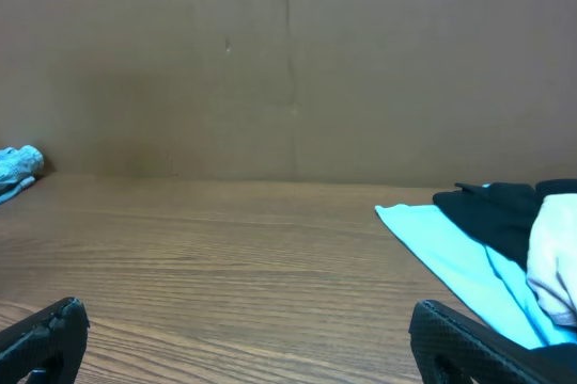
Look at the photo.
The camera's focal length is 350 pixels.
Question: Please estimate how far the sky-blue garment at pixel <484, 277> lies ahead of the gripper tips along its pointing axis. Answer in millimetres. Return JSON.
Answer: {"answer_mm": 222}

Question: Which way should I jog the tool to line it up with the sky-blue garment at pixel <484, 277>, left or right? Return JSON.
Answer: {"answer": "right"}

